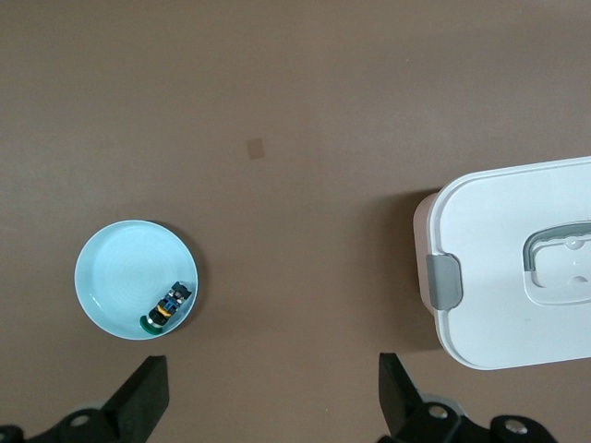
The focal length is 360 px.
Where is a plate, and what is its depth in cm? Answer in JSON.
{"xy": [130, 263], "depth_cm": 55.5}
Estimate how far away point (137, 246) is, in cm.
55.3
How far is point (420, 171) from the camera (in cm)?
55.6
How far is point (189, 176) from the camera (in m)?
0.55
